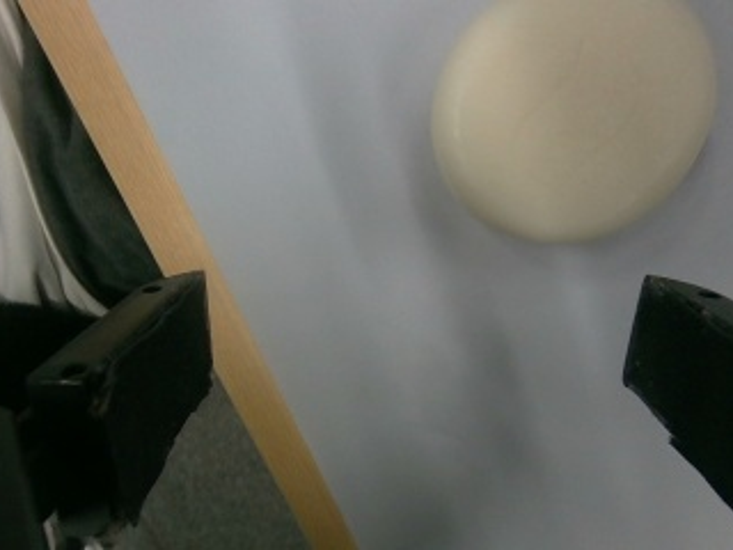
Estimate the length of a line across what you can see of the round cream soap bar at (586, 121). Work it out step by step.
Actual size ≈ 6.4 cm
Edges: (431, 121), (711, 121)
Apparent size = 711 - 431 = 280 px
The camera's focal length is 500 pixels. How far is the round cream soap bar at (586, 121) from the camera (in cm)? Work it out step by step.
Depth = focal length · actual size / apparent size = 500 · 6.4 / 280 = 11.4 cm
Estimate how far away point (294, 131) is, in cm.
16.0
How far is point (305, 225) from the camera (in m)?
0.17
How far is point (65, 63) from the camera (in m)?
0.18
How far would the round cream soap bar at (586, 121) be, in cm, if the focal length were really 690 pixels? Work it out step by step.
Depth = focal length · actual size / apparent size = 690 · 6.4 / 280 = 15.8 cm
